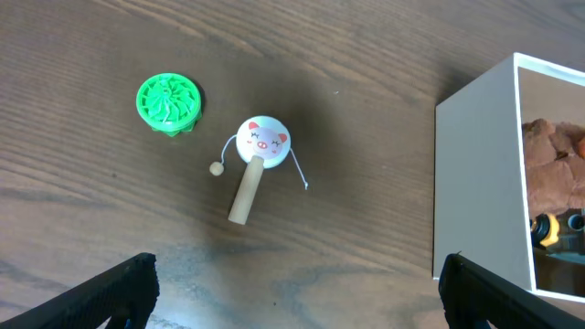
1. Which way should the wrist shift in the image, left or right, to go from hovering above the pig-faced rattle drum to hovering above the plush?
right
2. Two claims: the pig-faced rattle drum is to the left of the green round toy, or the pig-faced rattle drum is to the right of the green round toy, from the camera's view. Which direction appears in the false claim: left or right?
left
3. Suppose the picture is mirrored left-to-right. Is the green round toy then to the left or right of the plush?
right
